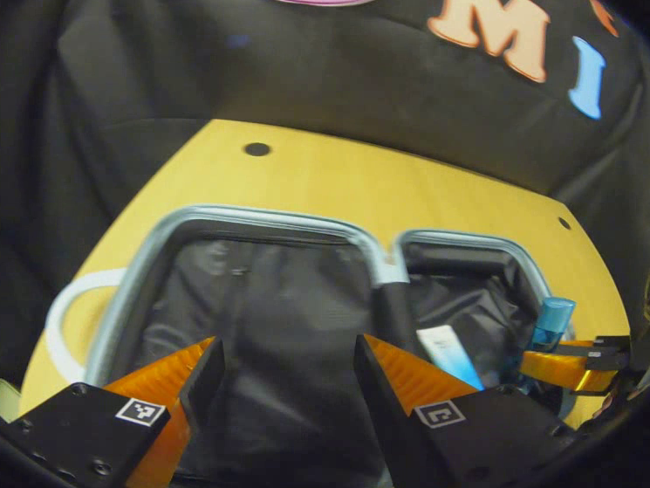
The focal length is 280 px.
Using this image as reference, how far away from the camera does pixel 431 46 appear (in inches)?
15.55

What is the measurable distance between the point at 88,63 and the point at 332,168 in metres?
0.64

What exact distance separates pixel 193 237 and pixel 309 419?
0.23 m

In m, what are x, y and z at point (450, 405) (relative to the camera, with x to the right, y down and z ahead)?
(0.042, 0.059, 0.070)

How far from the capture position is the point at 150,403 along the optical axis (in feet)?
0.20

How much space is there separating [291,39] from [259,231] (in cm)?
44.6

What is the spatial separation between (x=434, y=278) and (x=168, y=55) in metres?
0.69

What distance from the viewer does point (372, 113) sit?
54.5 centimetres

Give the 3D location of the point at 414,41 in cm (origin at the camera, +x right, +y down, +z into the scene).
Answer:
(19.5, -44.2, 39.0)

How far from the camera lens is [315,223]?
0.936 feet

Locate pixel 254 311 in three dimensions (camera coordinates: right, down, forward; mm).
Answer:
(-62, 70, 239)

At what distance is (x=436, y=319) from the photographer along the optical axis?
30.0cm

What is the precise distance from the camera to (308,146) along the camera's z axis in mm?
561

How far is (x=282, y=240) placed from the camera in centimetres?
28.6

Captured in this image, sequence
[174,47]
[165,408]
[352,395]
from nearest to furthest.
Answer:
[165,408], [352,395], [174,47]

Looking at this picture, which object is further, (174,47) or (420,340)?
(174,47)

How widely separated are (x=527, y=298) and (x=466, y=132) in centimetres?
47.6

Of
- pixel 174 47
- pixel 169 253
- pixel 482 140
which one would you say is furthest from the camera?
pixel 482 140

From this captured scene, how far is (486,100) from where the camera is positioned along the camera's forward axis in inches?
19.14

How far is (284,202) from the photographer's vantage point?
41.3 centimetres

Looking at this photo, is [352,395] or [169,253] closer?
[352,395]

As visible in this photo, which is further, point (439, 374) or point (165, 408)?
point (439, 374)

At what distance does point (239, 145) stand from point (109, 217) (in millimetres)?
505
